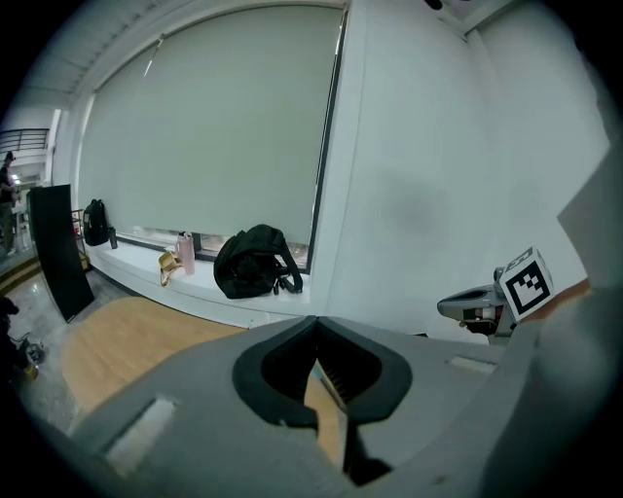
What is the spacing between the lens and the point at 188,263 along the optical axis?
0.763 meters

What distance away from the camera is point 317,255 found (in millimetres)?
664

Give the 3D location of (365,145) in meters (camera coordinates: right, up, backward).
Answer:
(0.220, 0.428, -0.527)

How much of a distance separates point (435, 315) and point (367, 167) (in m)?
1.094

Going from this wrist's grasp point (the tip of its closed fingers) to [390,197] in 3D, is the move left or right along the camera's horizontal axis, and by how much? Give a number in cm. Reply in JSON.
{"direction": "right", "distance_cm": 33.8}

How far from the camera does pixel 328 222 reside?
620mm

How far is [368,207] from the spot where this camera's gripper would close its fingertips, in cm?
59.5

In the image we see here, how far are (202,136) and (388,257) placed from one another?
1.274 m

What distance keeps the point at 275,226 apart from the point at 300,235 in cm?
15.4

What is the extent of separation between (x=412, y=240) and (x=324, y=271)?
467 millimetres

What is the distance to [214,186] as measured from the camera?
749mm

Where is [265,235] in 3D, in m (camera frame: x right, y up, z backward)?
(-0.232, 0.053, -0.690)

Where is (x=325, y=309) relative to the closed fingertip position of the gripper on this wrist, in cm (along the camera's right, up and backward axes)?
(6.0, -29.2, -65.6)

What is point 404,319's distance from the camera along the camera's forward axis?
819 mm

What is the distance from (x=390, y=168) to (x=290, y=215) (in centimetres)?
56.3

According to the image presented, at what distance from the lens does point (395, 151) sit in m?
0.528

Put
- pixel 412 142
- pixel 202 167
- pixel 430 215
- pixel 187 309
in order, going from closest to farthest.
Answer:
1. pixel 412 142
2. pixel 430 215
3. pixel 202 167
4. pixel 187 309

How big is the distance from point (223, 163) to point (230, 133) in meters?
0.183

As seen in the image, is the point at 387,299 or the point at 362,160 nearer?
the point at 362,160

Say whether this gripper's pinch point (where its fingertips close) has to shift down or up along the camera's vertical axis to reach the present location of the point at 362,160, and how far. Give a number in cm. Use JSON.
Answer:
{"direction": "up", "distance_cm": 41.5}

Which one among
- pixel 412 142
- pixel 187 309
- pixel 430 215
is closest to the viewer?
pixel 412 142

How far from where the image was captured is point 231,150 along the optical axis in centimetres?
68.8

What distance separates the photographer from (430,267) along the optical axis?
705mm

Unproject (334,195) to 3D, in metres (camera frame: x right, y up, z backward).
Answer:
(0.088, 0.211, -0.586)

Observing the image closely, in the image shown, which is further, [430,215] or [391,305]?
[391,305]

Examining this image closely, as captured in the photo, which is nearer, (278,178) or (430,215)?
(430,215)

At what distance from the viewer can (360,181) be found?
57.5cm
